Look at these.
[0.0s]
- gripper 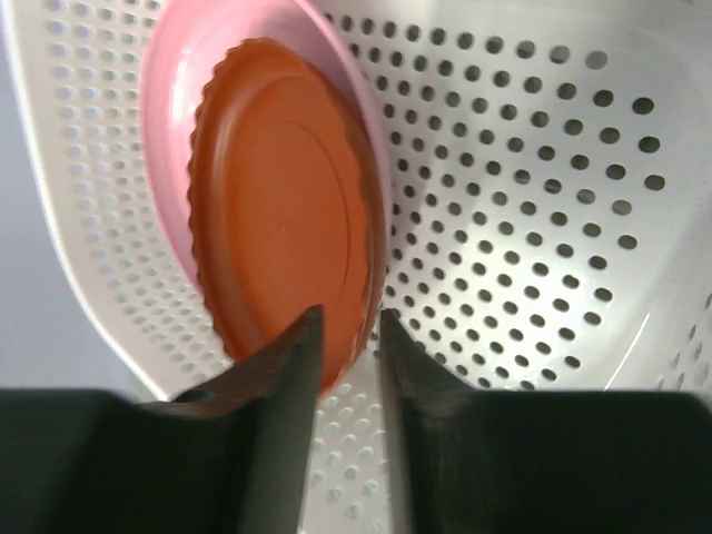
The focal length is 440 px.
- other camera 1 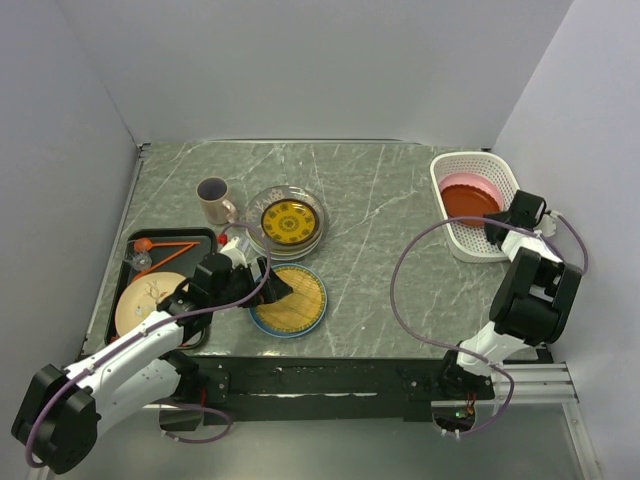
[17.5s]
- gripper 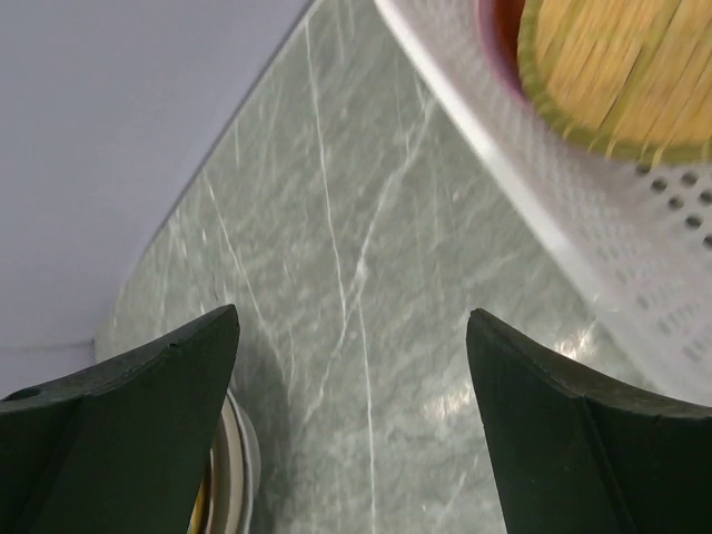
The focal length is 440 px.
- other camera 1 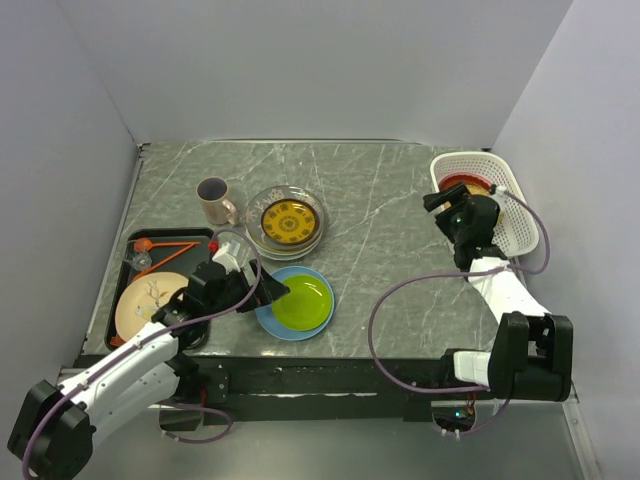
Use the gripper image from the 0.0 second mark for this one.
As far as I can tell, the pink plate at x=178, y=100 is 268 millimeters from the camera.
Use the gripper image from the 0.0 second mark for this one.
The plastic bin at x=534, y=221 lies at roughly 169 millimeters from the camera.
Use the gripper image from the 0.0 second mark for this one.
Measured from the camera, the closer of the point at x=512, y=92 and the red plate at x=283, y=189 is the point at x=512, y=92.
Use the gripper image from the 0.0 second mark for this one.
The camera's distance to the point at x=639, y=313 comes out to 154 millimeters.
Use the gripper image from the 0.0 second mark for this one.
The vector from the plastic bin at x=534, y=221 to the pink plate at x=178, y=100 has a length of 223 millimeters.
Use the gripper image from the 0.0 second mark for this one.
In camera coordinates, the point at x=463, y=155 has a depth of 180 millimeters.
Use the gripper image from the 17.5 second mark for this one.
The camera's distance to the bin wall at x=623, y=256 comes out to 185 millimeters.
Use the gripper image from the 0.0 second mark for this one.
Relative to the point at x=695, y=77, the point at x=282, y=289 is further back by 106 millimeters.
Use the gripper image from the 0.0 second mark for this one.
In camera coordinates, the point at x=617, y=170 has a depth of 146 millimeters.
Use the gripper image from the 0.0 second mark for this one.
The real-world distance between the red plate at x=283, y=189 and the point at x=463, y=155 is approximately 87 millimeters.
